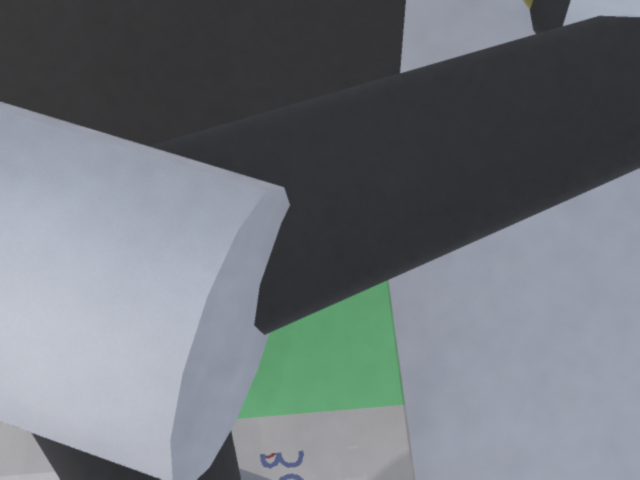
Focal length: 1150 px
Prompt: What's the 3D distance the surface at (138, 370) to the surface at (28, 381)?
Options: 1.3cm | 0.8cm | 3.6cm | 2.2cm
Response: 3.6cm

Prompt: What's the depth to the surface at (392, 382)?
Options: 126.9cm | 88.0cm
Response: 88.0cm

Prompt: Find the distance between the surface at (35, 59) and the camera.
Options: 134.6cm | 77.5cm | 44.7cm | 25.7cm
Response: 77.5cm

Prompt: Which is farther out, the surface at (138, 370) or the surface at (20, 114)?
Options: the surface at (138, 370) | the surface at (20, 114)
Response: the surface at (20, 114)

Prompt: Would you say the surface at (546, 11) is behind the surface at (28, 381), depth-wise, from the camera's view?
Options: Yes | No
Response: Yes

